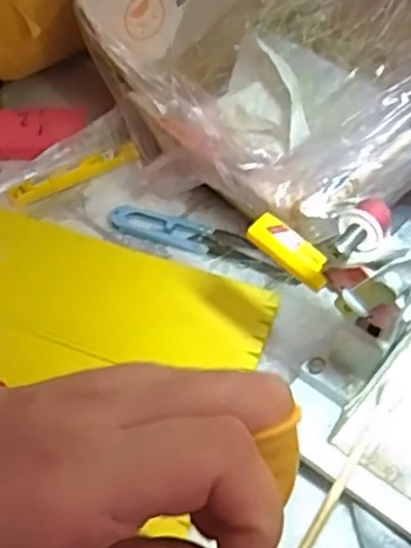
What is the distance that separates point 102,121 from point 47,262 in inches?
4.90

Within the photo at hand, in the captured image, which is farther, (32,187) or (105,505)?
(32,187)

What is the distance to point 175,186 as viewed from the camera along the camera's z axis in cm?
45.9

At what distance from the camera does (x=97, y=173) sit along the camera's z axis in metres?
0.51

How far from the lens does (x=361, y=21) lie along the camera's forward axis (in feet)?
1.55

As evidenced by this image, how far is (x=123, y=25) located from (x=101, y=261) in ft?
0.49

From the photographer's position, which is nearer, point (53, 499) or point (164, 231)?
point (53, 499)

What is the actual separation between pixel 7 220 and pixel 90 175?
0.249ft

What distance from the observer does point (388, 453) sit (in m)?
0.36

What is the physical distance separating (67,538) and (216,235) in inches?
12.58

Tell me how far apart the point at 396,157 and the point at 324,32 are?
0.14m

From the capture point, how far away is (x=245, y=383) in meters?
0.18

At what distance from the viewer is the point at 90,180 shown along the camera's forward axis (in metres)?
0.50

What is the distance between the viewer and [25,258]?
44.5cm

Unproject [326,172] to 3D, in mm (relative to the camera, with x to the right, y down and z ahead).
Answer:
(63, -54, 383)

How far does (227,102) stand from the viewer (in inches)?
18.05

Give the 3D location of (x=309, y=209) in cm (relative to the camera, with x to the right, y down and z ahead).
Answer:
(5.5, -3.5, 38.7)

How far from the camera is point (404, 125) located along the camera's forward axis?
396mm

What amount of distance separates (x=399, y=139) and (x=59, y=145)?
0.793 feet

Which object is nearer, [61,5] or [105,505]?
[105,505]

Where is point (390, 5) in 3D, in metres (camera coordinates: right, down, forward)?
(0.116, -0.171, 0.462)
